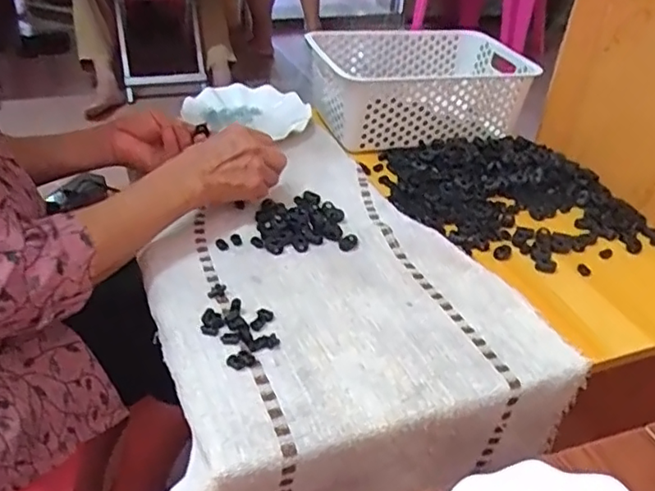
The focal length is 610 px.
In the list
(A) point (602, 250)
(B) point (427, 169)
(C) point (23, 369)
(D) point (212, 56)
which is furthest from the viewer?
(D) point (212, 56)

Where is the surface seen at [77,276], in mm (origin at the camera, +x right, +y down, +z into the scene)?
(-211, 26, 513)

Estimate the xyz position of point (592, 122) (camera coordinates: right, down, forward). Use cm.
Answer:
(34.4, -16.0, 79.0)

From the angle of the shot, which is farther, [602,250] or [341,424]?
[602,250]

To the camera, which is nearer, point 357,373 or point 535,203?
point 357,373

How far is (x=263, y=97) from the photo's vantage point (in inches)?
35.80

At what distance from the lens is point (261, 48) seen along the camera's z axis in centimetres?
258.1

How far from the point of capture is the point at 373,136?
0.826m

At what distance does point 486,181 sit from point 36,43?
1.785 m

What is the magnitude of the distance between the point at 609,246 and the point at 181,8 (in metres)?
1.578

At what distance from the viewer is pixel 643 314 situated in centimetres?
63.2

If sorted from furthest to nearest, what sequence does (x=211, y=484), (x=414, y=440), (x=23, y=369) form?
(x=23, y=369), (x=414, y=440), (x=211, y=484)

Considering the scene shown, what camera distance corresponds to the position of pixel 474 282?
0.619 meters

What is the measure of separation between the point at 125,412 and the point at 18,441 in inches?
4.03

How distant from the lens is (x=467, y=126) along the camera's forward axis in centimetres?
86.3

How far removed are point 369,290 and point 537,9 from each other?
2234mm

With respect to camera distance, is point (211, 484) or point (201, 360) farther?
point (201, 360)

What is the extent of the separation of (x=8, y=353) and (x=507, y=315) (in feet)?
1.540

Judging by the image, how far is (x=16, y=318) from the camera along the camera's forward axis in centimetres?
48.4

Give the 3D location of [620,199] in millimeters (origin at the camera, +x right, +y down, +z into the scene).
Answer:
(368, -58, 763)

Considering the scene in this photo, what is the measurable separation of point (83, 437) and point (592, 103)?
716 mm

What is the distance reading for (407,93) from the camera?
0.805m

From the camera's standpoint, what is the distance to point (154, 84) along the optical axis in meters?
1.933
